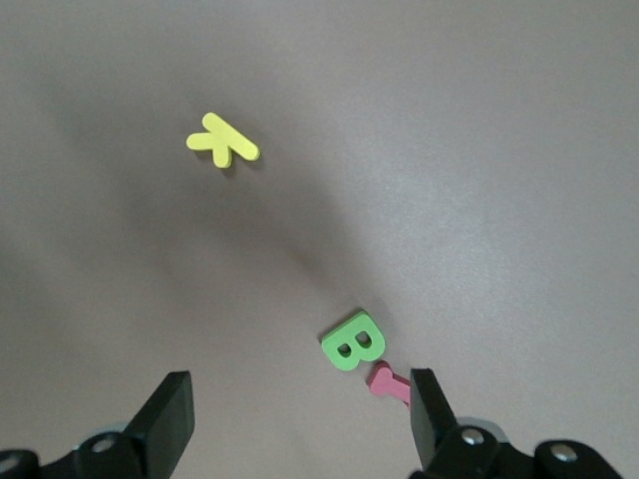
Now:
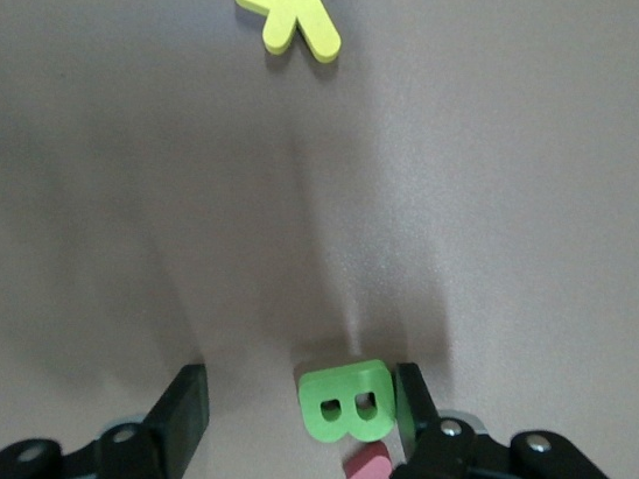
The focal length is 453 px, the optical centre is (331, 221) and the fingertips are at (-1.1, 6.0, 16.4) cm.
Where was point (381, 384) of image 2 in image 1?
[367, 324]
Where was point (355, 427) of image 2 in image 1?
[362, 354]
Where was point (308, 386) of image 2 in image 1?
[326, 341]
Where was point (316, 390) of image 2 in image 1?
[332, 341]
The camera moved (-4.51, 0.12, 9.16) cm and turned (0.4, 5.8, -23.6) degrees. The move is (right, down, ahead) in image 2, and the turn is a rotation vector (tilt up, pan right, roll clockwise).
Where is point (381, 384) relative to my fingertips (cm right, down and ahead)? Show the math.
In image 1: (367, 324)
Lens distortion: small
Corrected for the turn = (367, 324) rotated by (-0.4, -5.8, 23.6) degrees = (277, 324)
Disparity in x = 277 − 381 = -104 px
Pixels from centre = 277 − 331 = -54 px
Depth = (focal length × move right − pixels from centre × move ahead) / disparity = (453 × (-4.51) − (-54) × 9.16) / (-104) = (-2043.03 − (-494.64)) / (-104) = -1548.39 / (-104) = 14.9 cm
Right of the camera = (x − centre x) × depth / focal length = (381 − 331) × 14.9 / 453 = 1.6 cm
Down from the camera = (y − centre y) × depth / focal length = (384 − 221) × 14.9 / 453 = 5.4 cm
Offset = (right, down, depth) − fingertips = (1.6, 5.4, 14.9) − (-1.1, 6.0, 16.4) = (2.7, -0.6, -1.5) cm
Is that point where the fingertips would close? maybe
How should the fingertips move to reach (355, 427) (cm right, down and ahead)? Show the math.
In image 1: (362, 354)
Lens distortion: small
Corrected for the turn = (362, 354) rotated by (-0.4, -5.8, 23.6) degrees = (261, 350)
Disparity in x = 261 − 355 = -94 px
Pixels from centre = 261 − 331 = -70 px
Depth = (focal length × move right − pixels from centre × move ahead) / disparity = (453 × (-4.51) − (-70) × 9.16) / (-94) = (-2043.03 − (-641.2)) / (-94) = -1401.83 / (-94) = 14.9 cm
Right of the camera = (x − centre x) × depth / focal length = (355 − 331) × 14.9 / 453 = 0.8 cm
Down from the camera = (y − centre y) × depth / focal length = (427 − 221) × 14.9 / 453 = 6.8 cm
Offset = (right, down, depth) − fingertips = (0.8, 6.8, 14.9) − (-1.1, 6.0, 16.4) = (1.9, 0.8, -1.5) cm
Is that point where the fingertips would close? yes
